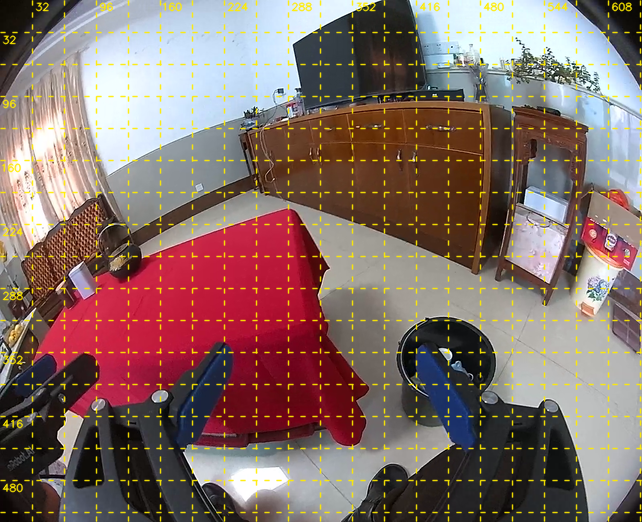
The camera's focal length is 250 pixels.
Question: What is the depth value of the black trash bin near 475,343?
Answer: Approximately 20.8 inches.

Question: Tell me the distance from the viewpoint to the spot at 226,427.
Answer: It's 19.8 inches away.

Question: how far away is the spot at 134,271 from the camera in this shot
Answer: Maybe 26.7 inches.

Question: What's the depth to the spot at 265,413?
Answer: Around 18.8 inches.

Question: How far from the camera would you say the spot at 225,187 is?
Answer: About 111.3 inches.

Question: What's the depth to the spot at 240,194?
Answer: Approximately 117.5 inches.

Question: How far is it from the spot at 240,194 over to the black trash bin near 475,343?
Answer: Roughly 122.9 inches.

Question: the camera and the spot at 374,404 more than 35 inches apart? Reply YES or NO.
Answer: NO.

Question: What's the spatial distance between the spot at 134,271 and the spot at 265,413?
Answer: They're about 25.7 inches apart.

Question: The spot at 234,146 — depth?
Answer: I'd say 103.5 inches.

